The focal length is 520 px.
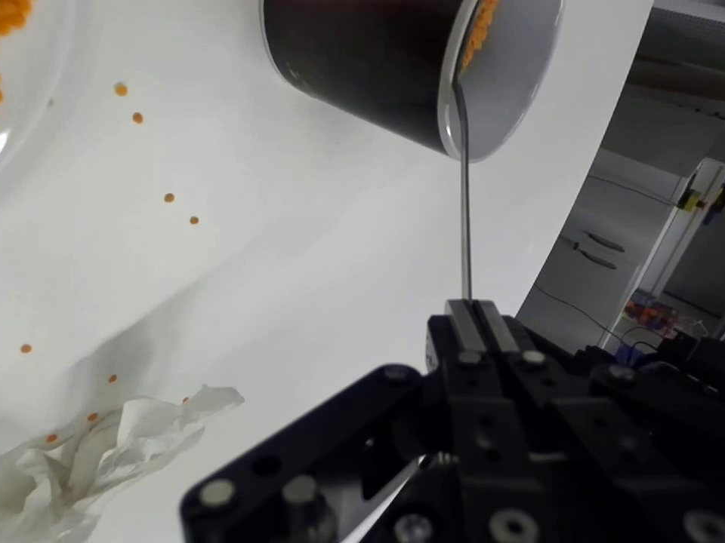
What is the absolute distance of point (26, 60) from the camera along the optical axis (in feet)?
0.518

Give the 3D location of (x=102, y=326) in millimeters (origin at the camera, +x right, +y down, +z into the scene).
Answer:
(-120, 26, 240)

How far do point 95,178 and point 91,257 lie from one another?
0.116ft

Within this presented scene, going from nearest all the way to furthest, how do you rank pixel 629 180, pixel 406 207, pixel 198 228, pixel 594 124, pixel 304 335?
1. pixel 198 228
2. pixel 304 335
3. pixel 406 207
4. pixel 594 124
5. pixel 629 180

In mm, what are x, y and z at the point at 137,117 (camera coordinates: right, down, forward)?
(-89, -61, 205)

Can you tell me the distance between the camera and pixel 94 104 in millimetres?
191

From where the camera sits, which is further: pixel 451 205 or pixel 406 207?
pixel 451 205

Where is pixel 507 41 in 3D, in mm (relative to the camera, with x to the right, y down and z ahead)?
(63, -99, 222)

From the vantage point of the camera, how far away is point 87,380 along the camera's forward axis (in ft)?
0.813

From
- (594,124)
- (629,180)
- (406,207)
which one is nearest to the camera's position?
(406,207)

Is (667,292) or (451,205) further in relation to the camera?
(667,292)

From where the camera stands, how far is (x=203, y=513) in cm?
8.0

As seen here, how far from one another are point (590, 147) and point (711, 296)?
216.9 centimetres

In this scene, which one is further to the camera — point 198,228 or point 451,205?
point 451,205

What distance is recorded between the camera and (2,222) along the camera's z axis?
0.611 feet

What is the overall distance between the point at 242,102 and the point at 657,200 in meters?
2.135

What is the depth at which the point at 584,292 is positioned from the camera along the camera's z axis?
2.405 meters

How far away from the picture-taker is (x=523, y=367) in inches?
4.86

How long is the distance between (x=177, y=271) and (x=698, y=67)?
275.3 centimetres

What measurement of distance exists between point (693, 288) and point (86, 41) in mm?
2849

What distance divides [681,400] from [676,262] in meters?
2.719

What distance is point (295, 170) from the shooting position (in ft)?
0.946

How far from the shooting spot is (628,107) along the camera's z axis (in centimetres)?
223.6
